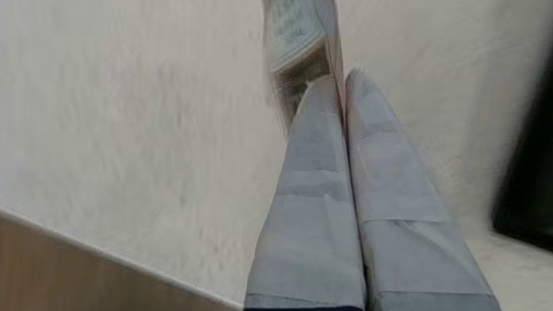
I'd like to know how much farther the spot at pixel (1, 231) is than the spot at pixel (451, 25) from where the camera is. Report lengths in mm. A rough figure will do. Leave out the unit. 967
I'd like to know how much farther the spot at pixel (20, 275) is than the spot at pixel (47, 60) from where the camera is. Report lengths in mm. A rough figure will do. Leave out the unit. 928
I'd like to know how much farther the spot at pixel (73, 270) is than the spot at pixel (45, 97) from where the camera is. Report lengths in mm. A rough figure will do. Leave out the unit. 902
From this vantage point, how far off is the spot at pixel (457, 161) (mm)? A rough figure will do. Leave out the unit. 301
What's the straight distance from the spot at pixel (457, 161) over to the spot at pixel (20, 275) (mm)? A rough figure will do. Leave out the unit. 1258
